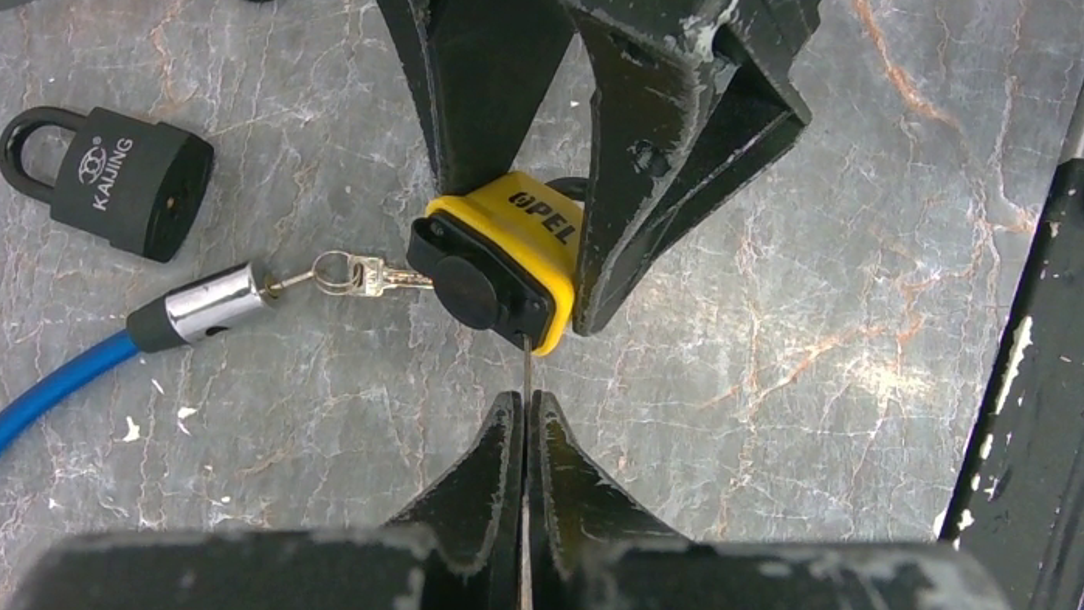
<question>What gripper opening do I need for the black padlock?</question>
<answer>Approximately 50 millimetres</answer>
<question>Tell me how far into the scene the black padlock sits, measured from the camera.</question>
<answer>Approximately 275 millimetres</answer>
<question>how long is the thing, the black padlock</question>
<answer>Approximately 91 millimetres</answer>
